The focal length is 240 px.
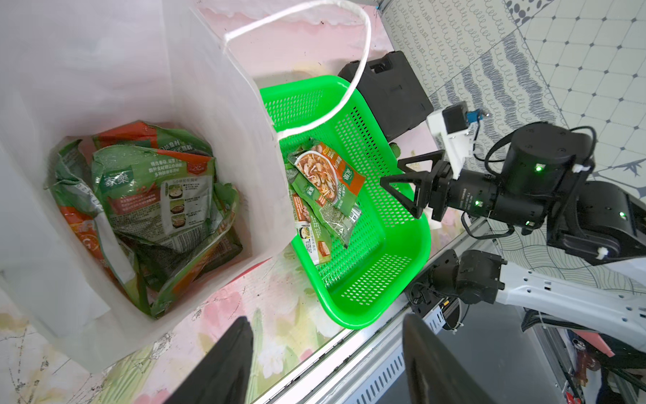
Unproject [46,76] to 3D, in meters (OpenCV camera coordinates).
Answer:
(-0.218, -0.093, 0.191)

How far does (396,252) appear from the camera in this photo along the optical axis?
1.645 feet

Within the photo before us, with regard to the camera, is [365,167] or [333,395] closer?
[333,395]

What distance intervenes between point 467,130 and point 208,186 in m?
0.35

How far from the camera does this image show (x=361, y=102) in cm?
47.9

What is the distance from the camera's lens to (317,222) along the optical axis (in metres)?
0.41

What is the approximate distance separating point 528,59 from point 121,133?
2.653 feet

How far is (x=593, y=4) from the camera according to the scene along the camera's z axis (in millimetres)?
449

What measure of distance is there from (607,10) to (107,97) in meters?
0.82

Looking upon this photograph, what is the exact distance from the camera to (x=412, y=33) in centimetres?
76.3

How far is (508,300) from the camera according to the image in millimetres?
431

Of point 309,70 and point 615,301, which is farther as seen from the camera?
point 309,70

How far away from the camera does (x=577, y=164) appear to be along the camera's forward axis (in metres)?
0.25

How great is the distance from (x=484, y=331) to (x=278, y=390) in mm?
530

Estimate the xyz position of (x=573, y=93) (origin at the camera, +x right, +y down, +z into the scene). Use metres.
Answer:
(0.548, -0.224, 0.510)

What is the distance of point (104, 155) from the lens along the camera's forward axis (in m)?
0.24

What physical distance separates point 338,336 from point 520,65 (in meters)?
0.71

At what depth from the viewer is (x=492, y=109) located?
645 mm

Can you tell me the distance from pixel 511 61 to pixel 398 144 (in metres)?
0.33

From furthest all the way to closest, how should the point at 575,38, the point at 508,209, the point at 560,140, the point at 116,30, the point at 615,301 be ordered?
the point at 575,38 > the point at 615,301 > the point at 508,209 > the point at 560,140 > the point at 116,30

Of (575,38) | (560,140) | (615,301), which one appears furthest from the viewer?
(575,38)

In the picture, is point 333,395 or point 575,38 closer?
point 333,395

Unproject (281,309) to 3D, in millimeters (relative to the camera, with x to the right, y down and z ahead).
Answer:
(-68, 165, 410)
